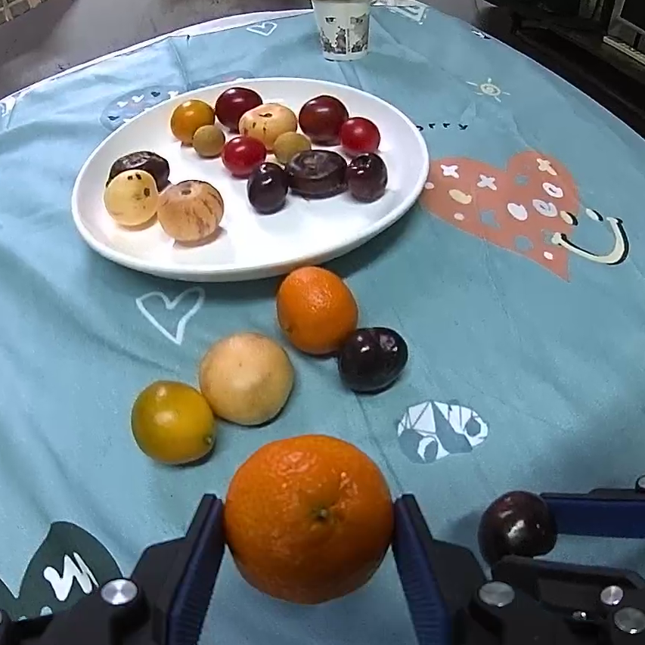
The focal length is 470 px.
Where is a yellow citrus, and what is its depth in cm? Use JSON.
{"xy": [172, 423], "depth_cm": 19.9}
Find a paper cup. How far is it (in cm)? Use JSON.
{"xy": [341, 24], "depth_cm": 39.6}
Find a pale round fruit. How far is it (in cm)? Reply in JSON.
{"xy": [246, 377], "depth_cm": 21.1}
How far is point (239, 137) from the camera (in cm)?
30.0
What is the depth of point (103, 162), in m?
0.309
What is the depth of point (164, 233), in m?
0.289
